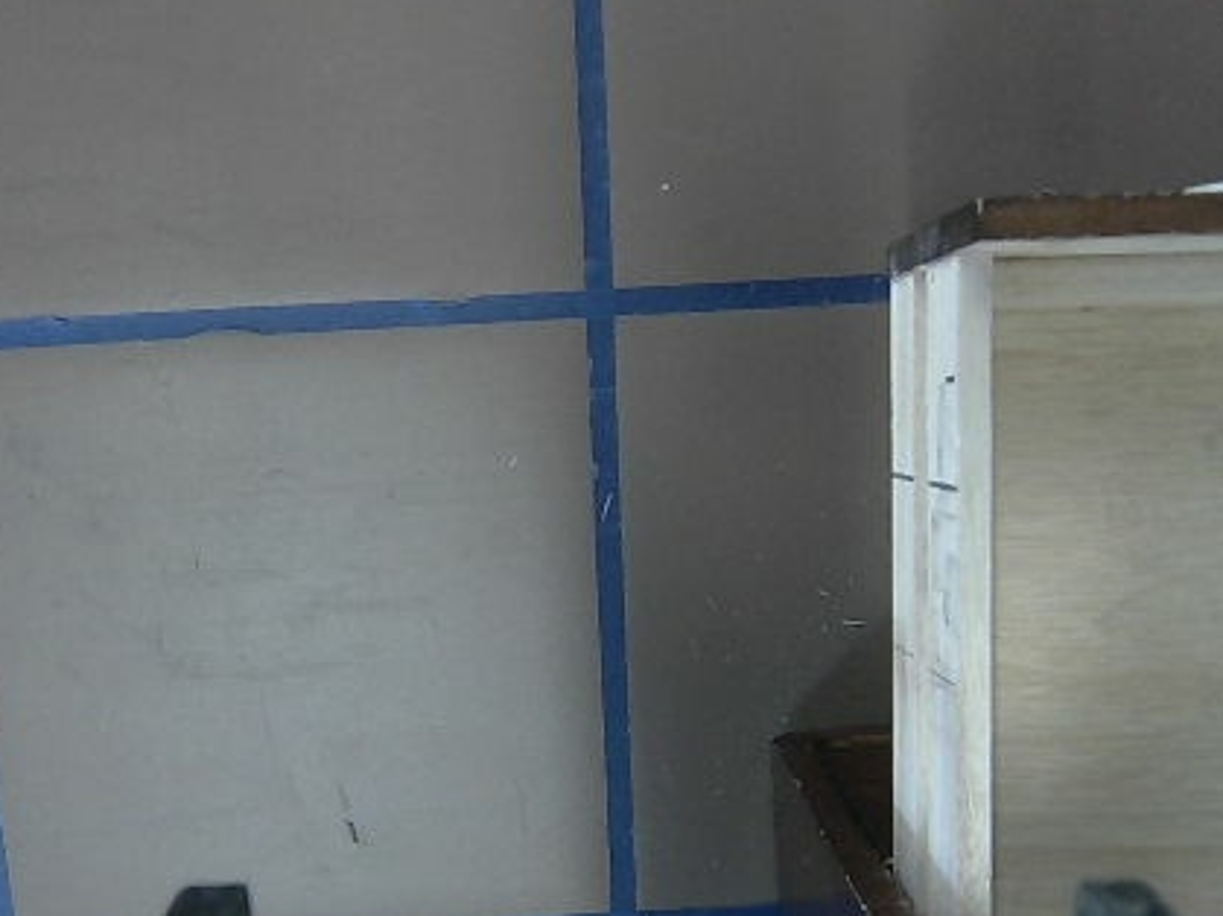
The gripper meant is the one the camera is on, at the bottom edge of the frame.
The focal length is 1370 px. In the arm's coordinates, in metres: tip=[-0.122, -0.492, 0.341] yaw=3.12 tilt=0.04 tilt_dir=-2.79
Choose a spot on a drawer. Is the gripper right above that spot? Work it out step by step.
Drawer: pixel (1183, 602)
Spot straight below the gripper: (580, 494)
Offset right in the image ≈ 0.164 m
Offset up in the image ≈ -0.017 m
Image right, in the arm's axes = (cos(yaw), sin(yaw)) = (cos(3.12), sin(3.12)) = (-1.000, 0.022)
Image up, in the arm's axes = (-sin(yaw), cos(yaw)) = (-0.022, -1.000)
Move = offset right × image right + offset up × image up = 0.164 × (-1.000, 0.022) + (-0.017) × (-0.022, -1.000) = (-0.164, 0.021) m
Goal = tip + move = (-0.122, -0.492) + (-0.164, 0.021) = (-0.286, -0.471) m
Distance to move = √((-0.164)² + 0.021²) = 0.165 m
Lined up (within 0.02 m)? 0.165 ≥ 0.02, so no
